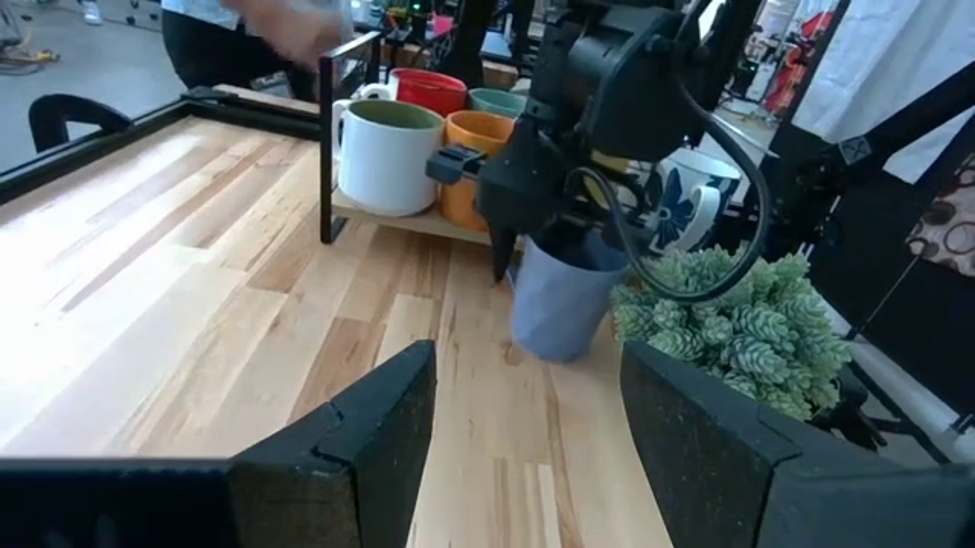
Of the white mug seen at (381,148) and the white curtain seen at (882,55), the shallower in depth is the white mug.
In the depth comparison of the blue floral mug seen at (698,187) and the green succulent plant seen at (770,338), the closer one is the green succulent plant.
